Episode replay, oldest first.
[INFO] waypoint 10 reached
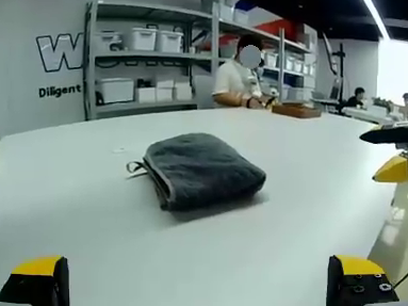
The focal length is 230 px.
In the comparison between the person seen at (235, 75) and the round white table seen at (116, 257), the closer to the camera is the round white table.
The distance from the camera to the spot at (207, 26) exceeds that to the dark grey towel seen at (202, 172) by 273 cm.
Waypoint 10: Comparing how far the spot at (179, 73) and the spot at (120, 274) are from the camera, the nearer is the spot at (120, 274).
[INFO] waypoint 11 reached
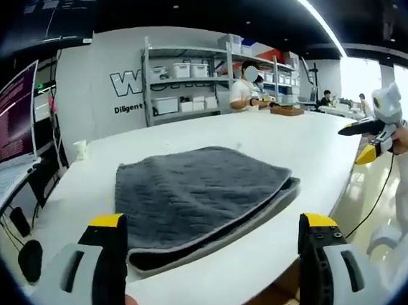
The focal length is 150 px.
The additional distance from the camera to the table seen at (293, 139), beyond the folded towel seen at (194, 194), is 29 cm.
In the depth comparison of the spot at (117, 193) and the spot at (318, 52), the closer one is the spot at (117, 193).
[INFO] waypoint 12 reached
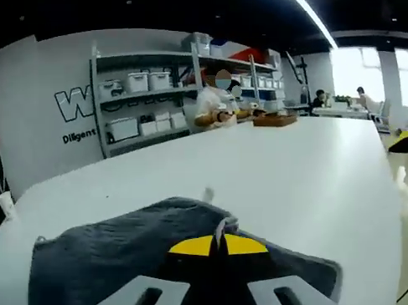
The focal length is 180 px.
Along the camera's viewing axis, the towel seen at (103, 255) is 19 cm out.
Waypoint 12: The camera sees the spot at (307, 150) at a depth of 56 cm.
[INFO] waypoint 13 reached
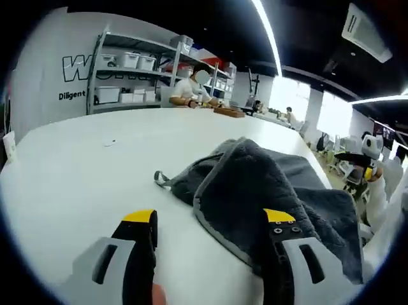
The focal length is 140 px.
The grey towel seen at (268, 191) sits 13 cm from the camera.
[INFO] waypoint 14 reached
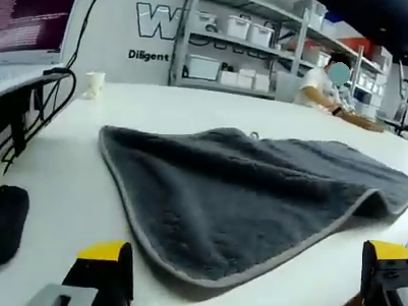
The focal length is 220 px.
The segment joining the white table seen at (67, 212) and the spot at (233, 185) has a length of 20 cm.
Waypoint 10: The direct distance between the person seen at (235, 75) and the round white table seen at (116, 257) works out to 176 cm.
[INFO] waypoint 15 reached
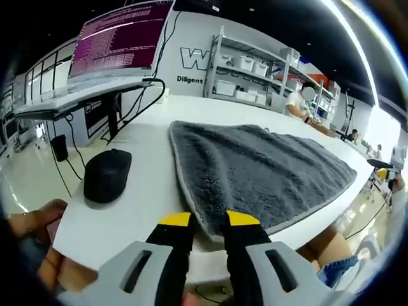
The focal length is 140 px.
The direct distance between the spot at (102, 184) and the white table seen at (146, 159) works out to 10 cm.
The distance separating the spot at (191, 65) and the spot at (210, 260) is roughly 288 cm.
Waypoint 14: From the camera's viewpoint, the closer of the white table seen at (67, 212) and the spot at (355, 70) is the white table seen at (67, 212).
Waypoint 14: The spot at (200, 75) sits 249 cm from the camera.
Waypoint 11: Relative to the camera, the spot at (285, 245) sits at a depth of 16 cm.
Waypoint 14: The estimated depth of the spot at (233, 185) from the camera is 27 cm.
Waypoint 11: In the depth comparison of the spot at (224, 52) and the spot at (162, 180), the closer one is the spot at (162, 180).
